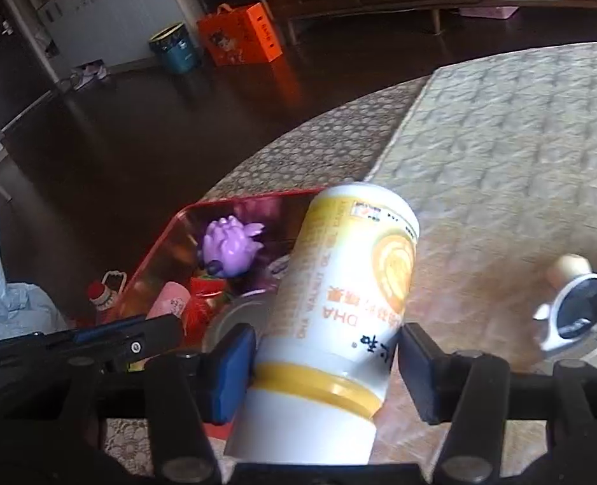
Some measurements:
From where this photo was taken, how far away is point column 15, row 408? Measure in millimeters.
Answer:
71
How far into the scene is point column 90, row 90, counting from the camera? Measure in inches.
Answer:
151.2
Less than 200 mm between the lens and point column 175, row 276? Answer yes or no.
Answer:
No.
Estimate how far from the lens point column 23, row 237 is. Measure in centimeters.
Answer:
211.3
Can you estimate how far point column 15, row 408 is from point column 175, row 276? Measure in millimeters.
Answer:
354
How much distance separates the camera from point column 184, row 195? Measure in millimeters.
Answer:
1662
